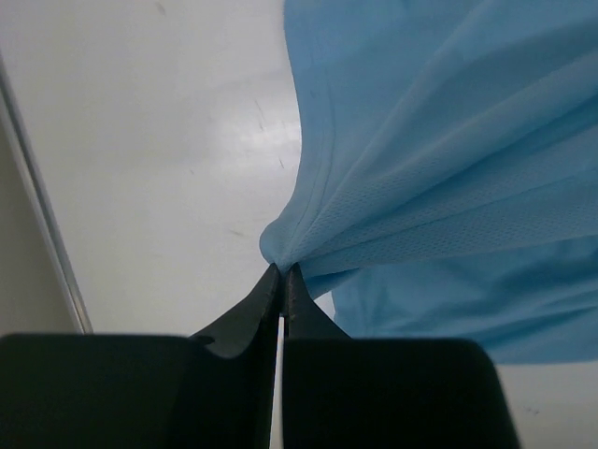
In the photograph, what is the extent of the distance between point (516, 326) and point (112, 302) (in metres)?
0.344

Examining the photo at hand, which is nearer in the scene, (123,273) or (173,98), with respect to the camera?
(173,98)

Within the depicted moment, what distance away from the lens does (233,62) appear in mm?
259

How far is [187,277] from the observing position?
0.319 metres

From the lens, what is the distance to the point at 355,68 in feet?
0.768

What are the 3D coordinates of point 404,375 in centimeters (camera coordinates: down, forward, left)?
(1.3, 3.2, -0.9)

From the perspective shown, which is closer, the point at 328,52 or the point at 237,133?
the point at 328,52

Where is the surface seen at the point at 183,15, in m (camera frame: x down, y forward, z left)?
(-0.151, 0.258, 0.082)

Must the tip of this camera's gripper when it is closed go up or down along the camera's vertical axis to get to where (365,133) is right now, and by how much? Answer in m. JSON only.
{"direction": "up", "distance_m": 0.078}

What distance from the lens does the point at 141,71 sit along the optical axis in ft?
0.910

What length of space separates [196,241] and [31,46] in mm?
206

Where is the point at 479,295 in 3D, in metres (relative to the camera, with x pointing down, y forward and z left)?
(0.047, 0.254, -0.126)

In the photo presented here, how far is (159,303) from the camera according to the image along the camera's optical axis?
0.335m

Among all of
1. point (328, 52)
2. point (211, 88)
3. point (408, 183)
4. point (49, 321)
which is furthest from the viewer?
point (49, 321)

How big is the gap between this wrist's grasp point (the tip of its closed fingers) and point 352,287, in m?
0.137

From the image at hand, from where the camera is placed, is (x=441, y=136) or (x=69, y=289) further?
(x=69, y=289)

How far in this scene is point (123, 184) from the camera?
30.9 centimetres

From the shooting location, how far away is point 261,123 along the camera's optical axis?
26.6cm

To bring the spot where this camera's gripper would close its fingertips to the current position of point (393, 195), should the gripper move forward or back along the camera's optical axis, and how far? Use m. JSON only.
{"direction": "forward", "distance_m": 0.056}

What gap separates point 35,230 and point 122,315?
13.6 centimetres

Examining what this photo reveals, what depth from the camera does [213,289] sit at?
12.44 inches

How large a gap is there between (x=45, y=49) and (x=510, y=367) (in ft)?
1.440

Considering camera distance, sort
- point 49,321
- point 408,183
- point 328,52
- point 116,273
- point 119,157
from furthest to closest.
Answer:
1. point 49,321
2. point 116,273
3. point 119,157
4. point 328,52
5. point 408,183

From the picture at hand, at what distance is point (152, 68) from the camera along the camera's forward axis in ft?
0.901

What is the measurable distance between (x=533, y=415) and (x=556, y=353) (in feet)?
0.194

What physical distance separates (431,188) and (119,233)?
263mm

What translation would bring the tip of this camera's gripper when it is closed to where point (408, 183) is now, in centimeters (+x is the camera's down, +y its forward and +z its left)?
(-4.2, 5.8, -6.8)
